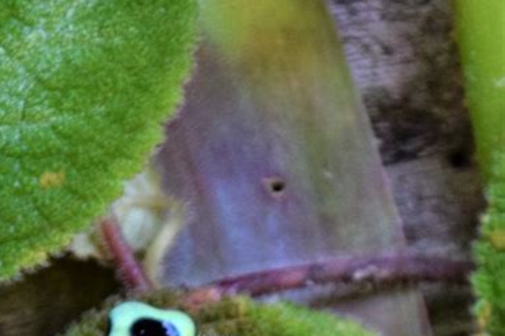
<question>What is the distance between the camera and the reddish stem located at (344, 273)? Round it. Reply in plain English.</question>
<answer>From the viewpoint of this photo, the reddish stem located at (344, 273) is 0.21 metres away.</answer>
